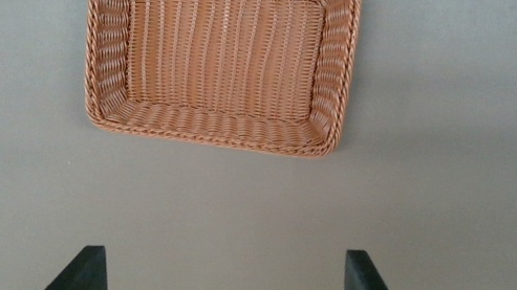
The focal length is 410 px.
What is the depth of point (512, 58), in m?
0.581
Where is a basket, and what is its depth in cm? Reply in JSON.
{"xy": [217, 48], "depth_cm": 58.1}
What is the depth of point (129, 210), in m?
0.634
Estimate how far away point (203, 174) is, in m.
0.621
